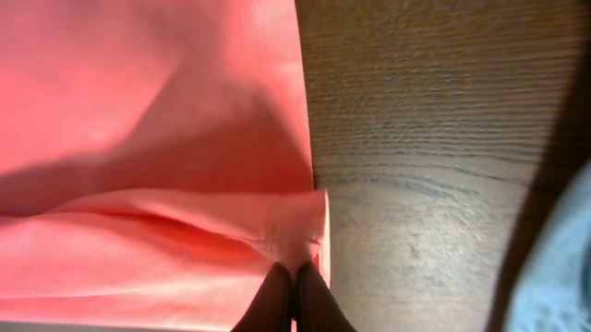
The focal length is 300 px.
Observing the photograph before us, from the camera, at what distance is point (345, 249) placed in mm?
172

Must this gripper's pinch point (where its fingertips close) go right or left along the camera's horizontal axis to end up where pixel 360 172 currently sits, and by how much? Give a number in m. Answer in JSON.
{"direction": "right", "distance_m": 0.035}

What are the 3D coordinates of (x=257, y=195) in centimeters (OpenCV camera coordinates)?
(-1.9, 1.6, 16.1)

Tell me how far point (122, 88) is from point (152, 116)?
0.019 metres

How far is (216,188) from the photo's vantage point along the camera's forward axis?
0.162 m

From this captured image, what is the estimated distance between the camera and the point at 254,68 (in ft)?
0.450

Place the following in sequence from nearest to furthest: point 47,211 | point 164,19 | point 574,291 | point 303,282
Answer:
point 303,282, point 164,19, point 574,291, point 47,211

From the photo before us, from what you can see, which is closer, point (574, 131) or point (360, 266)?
point (574, 131)

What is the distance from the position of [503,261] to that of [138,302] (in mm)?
219

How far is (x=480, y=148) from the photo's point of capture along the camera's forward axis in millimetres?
144

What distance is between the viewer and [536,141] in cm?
14.0

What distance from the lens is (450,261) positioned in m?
0.170

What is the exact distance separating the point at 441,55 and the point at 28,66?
196 millimetres

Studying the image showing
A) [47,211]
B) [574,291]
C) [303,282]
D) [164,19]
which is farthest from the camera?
[47,211]

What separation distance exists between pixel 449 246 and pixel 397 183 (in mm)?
50

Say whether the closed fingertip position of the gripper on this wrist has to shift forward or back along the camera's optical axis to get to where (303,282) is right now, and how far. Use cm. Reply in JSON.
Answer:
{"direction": "back", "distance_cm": 2.0}

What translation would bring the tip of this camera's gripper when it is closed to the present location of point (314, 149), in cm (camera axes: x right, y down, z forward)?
(1.1, -4.3, 5.6)

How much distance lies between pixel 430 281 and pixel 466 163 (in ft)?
0.248

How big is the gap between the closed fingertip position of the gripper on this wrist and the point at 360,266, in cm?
9.4

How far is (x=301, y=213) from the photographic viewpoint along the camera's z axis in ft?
0.517

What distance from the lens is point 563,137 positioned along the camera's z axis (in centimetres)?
13.9

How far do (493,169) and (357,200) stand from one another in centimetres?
6.8

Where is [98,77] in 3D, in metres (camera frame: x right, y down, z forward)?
(-0.095, -0.043, 0.145)

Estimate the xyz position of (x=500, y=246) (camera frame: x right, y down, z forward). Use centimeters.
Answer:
(11.4, 4.5, 16.3)

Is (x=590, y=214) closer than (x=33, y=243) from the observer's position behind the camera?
Yes

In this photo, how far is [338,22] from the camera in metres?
0.129

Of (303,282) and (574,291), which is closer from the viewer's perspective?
(303,282)
